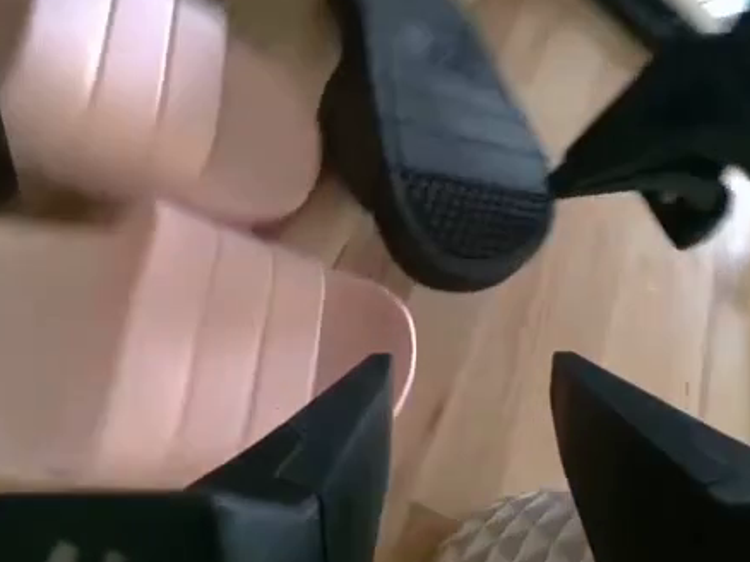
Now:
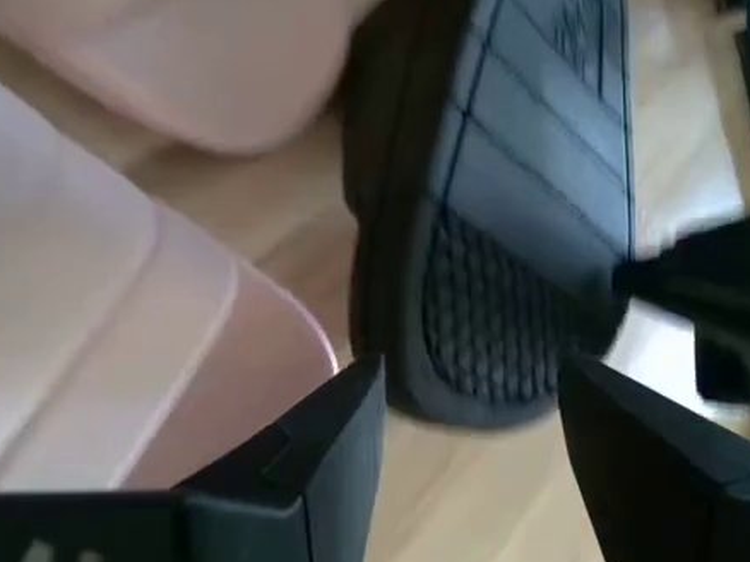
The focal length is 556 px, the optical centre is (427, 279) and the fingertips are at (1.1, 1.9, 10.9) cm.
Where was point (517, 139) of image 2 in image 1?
[433, 121]
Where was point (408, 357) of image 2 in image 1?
[431, 254]
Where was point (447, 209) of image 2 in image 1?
[406, 170]
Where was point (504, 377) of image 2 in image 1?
[500, 240]
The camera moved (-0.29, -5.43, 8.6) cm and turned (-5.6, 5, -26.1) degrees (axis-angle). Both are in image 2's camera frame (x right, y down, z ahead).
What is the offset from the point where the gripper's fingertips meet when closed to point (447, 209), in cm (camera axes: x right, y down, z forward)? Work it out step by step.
Same point in image 1: (406, 170)
Lens distortion: small
With the camera's turn undone = (406, 170) rotated by (5.6, -5, 26.1) degrees = (422, 105)
Disparity in y = 105 − 209 = -104 px
Pixels from centre = 105 − 279 = -174 px
Depth = (focal length × move down − pixels from centre × move ahead) ÷ disparity = (556 × (-5.43) − (-174) × 8.6) ÷ (-104) = (-3019.08 − (-1496.4)) ÷ (-104) = -1522.68 ÷ (-104) = 14.6 cm
Right of the camera = (x − centre x) × depth ÷ focal length = (447 − 427) × 14.6 ÷ 556 = 0.5 cm
Down from the camera = (y − centre y) × depth ÷ focal length = (209 − 279) × 14.6 ÷ 556 = -1.8 cm
From the fingertips = (right, down, depth) − fingertips = (0.5, -1.8, 14.6) − (1.1, 1.9, 10.9) = (-0.6, -3.7, 3.7) cm
Would closing now pinch that exact spot? no
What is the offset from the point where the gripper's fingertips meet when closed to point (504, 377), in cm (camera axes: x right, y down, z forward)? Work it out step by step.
Same point in image 1: (500, 240)
Lens distortion: small
With the camera's turn undone = (500, 240) rotated by (5.6, -5, 26.1) degrees = (475, 213)
Disparity in y = 213 − 377 = -164 px
Pixels from centre = 213 − 279 = -66 px
Depth = (focal length × move down − pixels from centre × move ahead) ÷ disparity = (556 × (-5.43) − (-66) × 8.6) ÷ (-164) = (-3019.08 − (-567.6)) ÷ (-164) = -2451.48 ÷ (-164) = 14.9 cm
Right of the camera = (x − centre x) × depth ÷ focal length = (504 − 427) × 14.9 ÷ 556 = 2.1 cm
Down from the camera = (y − centre y) × depth ÷ focal length = (377 − 279) × 14.9 ÷ 556 = 2.6 cm
From the fingertips = (right, down, depth) − fingertips = (2.1, 2.6, 14.9) − (1.1, 1.9, 10.9) = (1.0, 0.7, 4.0) cm
Would closing now pinch that exact spot? no
